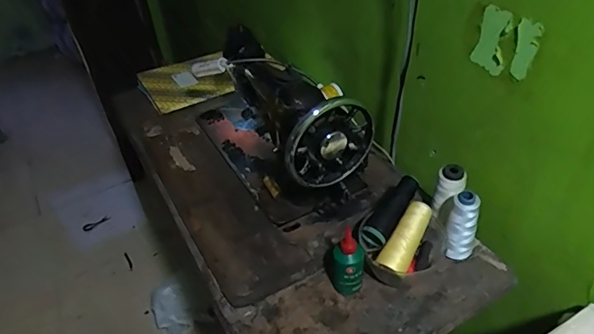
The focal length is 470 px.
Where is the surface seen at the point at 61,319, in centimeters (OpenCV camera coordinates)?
(-73.9, 48.0, 149.9)

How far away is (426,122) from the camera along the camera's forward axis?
782 mm

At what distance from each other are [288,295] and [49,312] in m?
1.189

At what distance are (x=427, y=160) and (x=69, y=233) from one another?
1.478 m

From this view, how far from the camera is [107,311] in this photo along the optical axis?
59.44 inches

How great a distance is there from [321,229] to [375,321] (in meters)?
0.164

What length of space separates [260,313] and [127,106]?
2.147ft

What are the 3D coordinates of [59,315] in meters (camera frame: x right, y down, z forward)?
(-0.750, 0.471, 1.509)

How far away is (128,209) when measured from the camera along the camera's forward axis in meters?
1.847

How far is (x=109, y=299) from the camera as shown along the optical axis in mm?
1548

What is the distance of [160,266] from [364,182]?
3.519 feet

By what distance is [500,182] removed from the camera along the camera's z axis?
69.2 cm

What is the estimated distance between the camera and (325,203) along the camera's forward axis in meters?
0.756

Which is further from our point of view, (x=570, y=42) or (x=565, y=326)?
(x=565, y=326)

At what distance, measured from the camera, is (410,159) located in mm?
833

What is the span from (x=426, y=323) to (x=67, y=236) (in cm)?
156.4

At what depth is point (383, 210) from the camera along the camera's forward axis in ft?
2.198

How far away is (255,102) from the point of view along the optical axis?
0.919 m

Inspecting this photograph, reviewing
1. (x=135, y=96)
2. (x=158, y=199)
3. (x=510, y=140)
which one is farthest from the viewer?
(x=158, y=199)

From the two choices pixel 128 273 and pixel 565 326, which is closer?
pixel 565 326

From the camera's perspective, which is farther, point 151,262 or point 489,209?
point 151,262

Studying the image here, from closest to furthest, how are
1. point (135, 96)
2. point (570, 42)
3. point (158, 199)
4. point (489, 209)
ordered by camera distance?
1. point (570, 42)
2. point (489, 209)
3. point (135, 96)
4. point (158, 199)

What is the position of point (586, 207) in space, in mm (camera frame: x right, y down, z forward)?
(359, 50, 569)
